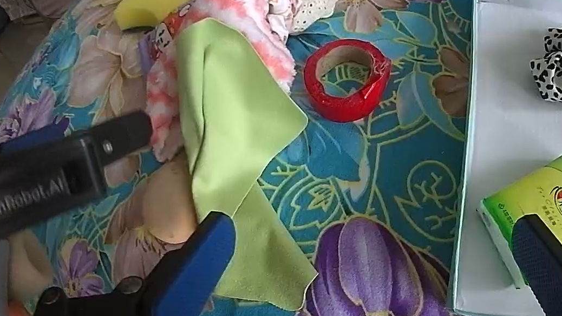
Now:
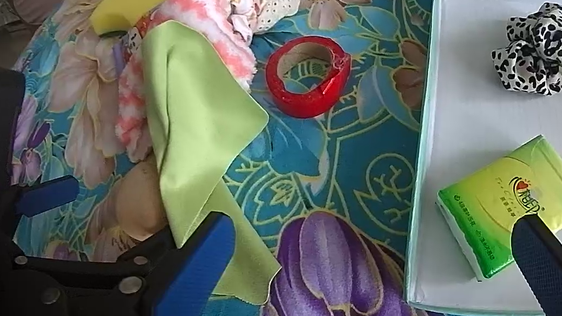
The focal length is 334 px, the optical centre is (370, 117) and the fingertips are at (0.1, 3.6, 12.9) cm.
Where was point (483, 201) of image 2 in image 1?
[526, 209]
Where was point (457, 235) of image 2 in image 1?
[499, 243]
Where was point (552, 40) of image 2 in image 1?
out of view
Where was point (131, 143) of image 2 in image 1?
[159, 141]
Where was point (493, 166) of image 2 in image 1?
[534, 175]
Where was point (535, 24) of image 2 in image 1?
out of view
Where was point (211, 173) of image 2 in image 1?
[246, 176]
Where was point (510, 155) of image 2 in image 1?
[550, 164]
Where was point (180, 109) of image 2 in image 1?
[215, 109]
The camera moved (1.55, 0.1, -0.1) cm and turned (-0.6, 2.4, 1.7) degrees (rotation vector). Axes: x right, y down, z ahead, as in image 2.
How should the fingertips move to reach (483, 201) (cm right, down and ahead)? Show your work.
In image 1: (526, 209)
Lens distortion: too large to triangulate
Estimated depth ≈ 13.8 cm
Right of the camera ≈ 5.0 cm
Down from the camera ≈ 3.7 cm
From the fingertips = (right, down, depth) − fingertips = (5.0, 3.7, 13.8) − (0.1, 3.6, 12.9) = (4.9, 0.1, 0.9) cm
Is that point where the fingertips would close? maybe
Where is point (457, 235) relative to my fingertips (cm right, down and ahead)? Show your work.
In image 1: (499, 243)
Lens distortion: too large to triangulate
Estimated depth ≈ 14.2 cm
Right of the camera ≈ 4.0 cm
Down from the camera ≈ 5.4 cm
From the fingertips = (right, down, depth) − fingertips = (4.0, 5.4, 14.2) − (0.1, 3.6, 12.9) = (3.9, 1.8, 1.3) cm
Is that point where the fingertips would close? no
